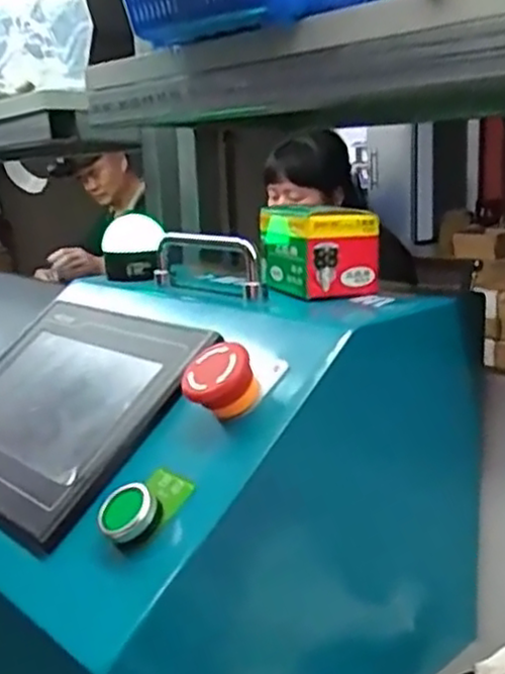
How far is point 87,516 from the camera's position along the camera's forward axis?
14.85 inches

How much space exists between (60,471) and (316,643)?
0.749 feet

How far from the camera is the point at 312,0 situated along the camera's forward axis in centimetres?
43.7

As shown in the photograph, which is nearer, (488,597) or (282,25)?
(282,25)

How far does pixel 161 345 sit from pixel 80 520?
11.8cm

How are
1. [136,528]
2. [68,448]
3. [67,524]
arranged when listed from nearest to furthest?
[136,528]
[67,524]
[68,448]

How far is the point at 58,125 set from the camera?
77.2 centimetres

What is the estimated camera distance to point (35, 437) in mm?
444

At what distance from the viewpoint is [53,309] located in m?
0.56

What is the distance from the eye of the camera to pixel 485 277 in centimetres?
230.7

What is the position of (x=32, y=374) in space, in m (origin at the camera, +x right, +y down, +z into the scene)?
(-0.148, 0.026, 0.502)

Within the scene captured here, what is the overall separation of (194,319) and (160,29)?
213 mm

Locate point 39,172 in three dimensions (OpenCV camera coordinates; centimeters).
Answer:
(-42.0, -32.6, 148.3)

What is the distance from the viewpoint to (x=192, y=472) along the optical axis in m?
0.37

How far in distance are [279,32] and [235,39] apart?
40mm

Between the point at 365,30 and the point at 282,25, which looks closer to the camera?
the point at 365,30

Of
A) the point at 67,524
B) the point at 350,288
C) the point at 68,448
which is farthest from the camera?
the point at 350,288

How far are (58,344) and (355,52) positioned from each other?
0.898 feet

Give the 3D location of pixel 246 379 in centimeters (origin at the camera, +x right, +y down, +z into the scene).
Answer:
(-0.2, 2.2, 36.8)

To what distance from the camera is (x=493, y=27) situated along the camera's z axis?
34.6cm

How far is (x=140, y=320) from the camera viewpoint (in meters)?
0.49

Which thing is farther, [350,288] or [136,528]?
[350,288]

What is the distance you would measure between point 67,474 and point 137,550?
7.7 centimetres
